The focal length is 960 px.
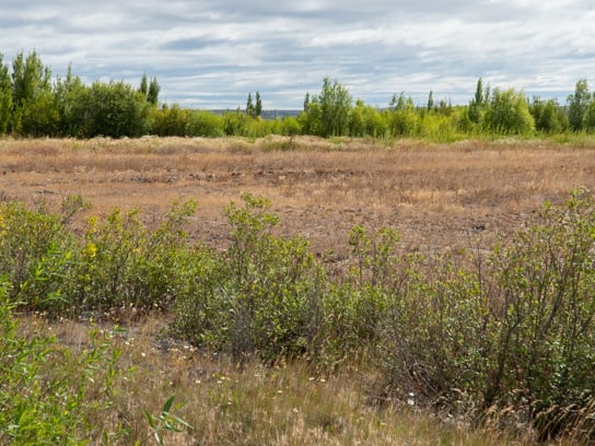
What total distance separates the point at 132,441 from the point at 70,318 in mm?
4473

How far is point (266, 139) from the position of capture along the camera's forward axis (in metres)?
57.7

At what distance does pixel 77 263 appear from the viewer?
9250mm

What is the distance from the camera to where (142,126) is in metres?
70.5

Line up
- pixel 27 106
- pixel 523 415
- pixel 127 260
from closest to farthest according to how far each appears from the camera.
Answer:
pixel 523 415, pixel 127 260, pixel 27 106

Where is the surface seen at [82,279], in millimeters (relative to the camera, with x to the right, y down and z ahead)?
(-2243, 571, 10095)

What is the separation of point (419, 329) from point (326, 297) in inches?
60.0

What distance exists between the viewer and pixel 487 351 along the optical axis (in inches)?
279

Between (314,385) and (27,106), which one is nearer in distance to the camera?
(314,385)

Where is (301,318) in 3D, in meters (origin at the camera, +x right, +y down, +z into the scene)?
(0.03, 0.84, 8.74)

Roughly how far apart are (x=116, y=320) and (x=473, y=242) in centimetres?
708

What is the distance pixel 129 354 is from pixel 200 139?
50.5 m

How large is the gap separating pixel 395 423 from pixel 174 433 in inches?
55.8

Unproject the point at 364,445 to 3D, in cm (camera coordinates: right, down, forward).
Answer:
(37, 121, 550)

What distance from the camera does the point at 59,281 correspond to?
32.5 ft

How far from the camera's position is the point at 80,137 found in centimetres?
6707

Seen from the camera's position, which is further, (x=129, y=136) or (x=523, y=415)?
(x=129, y=136)

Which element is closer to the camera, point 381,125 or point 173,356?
point 173,356

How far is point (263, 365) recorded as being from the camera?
774 centimetres

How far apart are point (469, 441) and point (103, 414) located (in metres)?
2.14

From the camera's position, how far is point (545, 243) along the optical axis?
7170 millimetres

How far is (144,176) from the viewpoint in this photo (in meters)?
31.7

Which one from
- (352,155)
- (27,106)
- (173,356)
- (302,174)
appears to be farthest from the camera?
(27,106)
